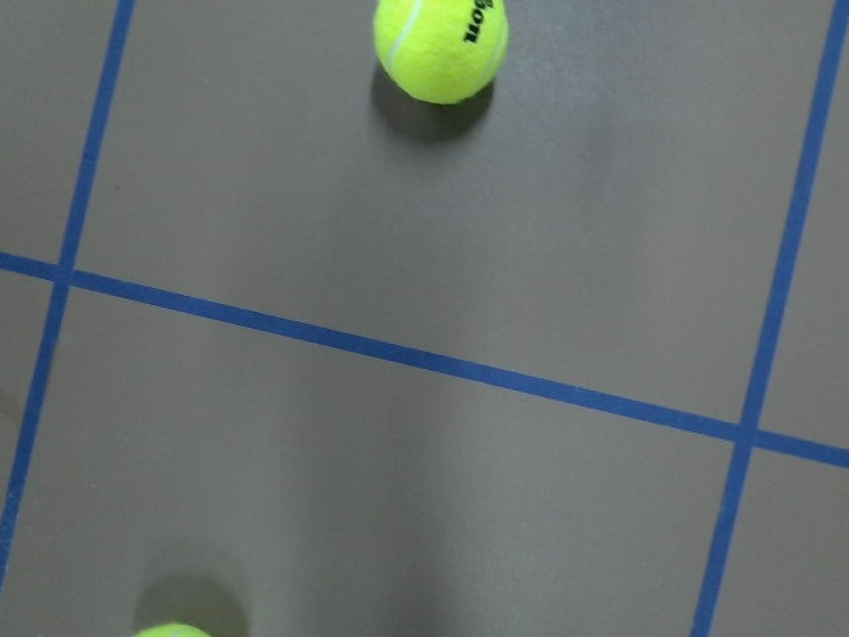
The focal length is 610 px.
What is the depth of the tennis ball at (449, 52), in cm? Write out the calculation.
Physical span ~ 6.5 cm
Opposite edges: (377, 52), (504, 52)
Span in the image = 504 - 377 = 127 px
Distance from the camera = focal length * physical span / span in the image = 610 * 6.5 / 127 = 31.2 cm
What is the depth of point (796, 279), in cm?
34.2
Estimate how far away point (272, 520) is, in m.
0.357
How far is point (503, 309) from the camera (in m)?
0.351
